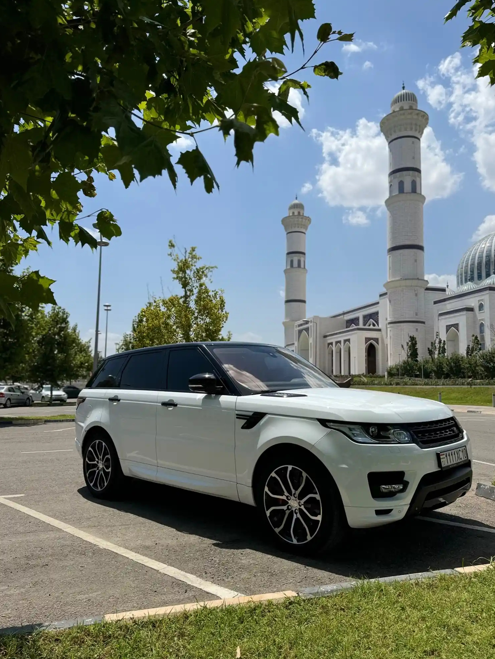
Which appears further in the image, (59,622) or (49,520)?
(49,520)

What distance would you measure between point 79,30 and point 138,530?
13.6 feet

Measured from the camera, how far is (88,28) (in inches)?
88.8

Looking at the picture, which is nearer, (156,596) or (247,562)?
(156,596)

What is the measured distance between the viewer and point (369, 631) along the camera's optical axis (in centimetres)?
272

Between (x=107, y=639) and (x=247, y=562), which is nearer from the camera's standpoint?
(x=107, y=639)

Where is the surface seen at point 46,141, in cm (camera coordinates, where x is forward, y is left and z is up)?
(223, 85, 79)

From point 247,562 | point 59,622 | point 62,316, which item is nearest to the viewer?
point 59,622

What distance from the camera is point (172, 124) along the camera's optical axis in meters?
2.64

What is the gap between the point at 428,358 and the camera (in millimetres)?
63528

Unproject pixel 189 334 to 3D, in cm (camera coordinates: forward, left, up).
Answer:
(2893, 316, -30)

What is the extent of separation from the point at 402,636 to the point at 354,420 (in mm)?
1571

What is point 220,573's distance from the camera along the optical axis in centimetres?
384

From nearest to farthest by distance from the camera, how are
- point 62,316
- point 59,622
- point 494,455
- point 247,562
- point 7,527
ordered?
1. point 59,622
2. point 247,562
3. point 7,527
4. point 494,455
5. point 62,316

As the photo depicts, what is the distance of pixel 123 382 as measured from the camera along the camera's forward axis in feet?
21.1

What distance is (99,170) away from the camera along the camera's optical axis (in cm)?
350

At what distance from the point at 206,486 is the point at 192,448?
0.38 m

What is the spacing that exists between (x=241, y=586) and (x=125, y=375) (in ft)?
11.4

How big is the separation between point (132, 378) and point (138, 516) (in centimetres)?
163

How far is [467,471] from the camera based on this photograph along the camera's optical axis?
4473 mm

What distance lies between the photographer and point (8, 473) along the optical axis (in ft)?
26.6

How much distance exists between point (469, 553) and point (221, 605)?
227 cm

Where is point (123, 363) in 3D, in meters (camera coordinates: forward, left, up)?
(6.65, 1.56, -0.43)
